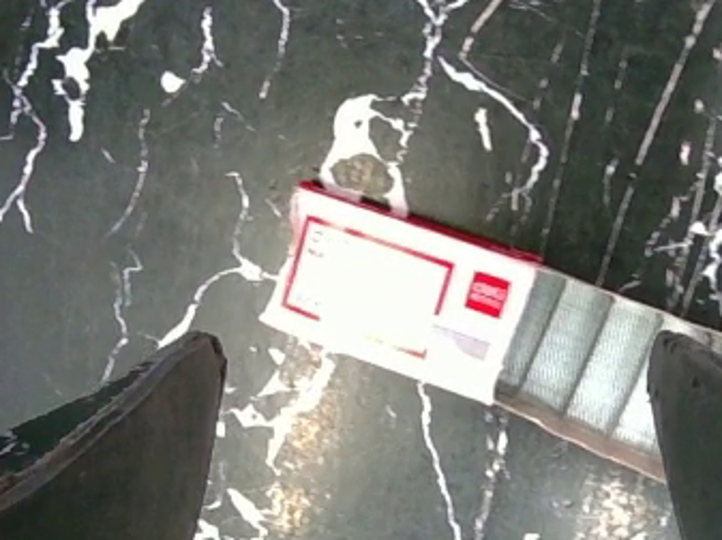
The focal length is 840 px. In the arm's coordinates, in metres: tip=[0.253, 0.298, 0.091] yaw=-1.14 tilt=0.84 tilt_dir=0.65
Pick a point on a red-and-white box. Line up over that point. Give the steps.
Red-and-white box: at (412, 296)
Spot straight below the gripper: (503, 312)
Error right in the picture ≈ -0.024 m
Error up in the picture ≈ 0.003 m
Picture right, in the arm's axes = (cos(yaw), sin(yaw)) = (cos(-1.14), sin(-1.14)) = (0.418, -0.909)
Picture up, in the arm's axes = (-sin(yaw), cos(yaw)) = (0.909, 0.418)
Move = error right · picture right + error up · picture up = -0.024 · (0.418, -0.909) + 0.003 · (0.909, 0.418) = (-0.007, 0.023) m
New position = tip + move = (0.253, 0.298) + (-0.007, 0.023) = (0.246, 0.321) m
Length of the move = √((-0.007)² + 0.023²) = 0.024 m
Lined up to begin with (within 0.02 m)? 0.024 ≥ 0.02, so no
